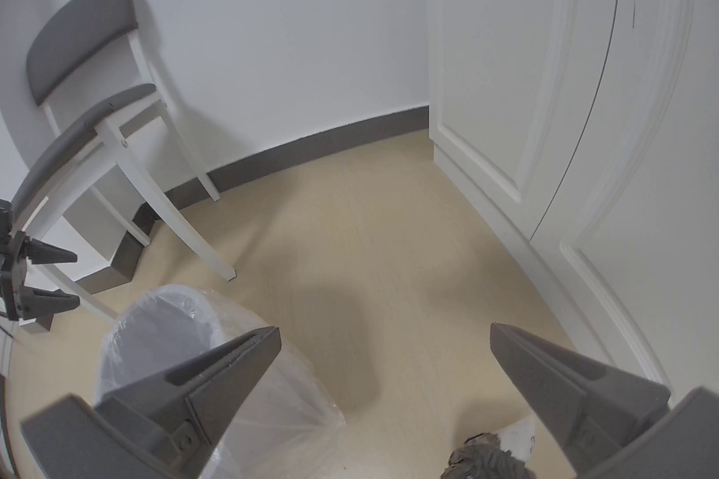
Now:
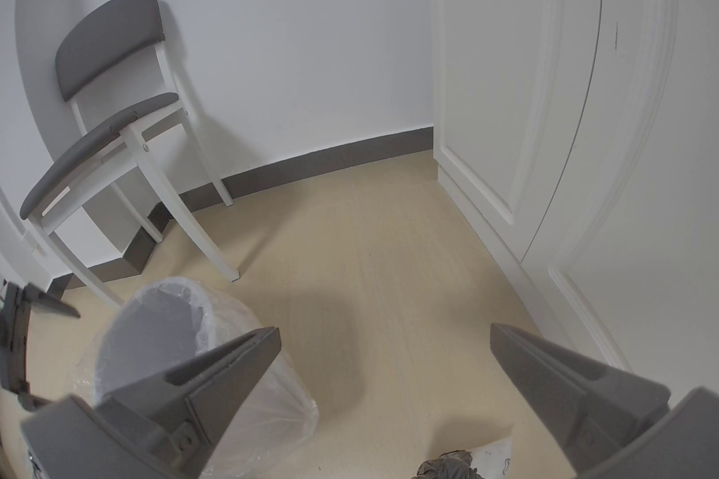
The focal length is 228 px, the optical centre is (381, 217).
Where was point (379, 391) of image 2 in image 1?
[397, 382]
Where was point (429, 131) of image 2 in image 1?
[425, 110]
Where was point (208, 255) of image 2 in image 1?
[200, 254]
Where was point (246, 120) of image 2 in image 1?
[230, 108]
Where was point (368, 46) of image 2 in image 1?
[357, 24]
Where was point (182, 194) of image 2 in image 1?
[167, 192]
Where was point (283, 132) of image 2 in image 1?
[270, 119]
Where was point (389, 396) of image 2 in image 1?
[408, 386]
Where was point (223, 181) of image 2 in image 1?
[209, 175]
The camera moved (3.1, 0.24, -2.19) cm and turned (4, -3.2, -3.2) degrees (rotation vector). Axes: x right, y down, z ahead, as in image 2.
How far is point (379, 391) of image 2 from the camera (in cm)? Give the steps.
Same point in image 1: (397, 382)
Lens distortion: too large to triangulate
Depth by eye ~ 31.9 cm
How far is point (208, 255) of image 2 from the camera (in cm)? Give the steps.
Same point in image 1: (200, 254)
Lens distortion: too large to triangulate
Depth by eye ~ 43.6 cm
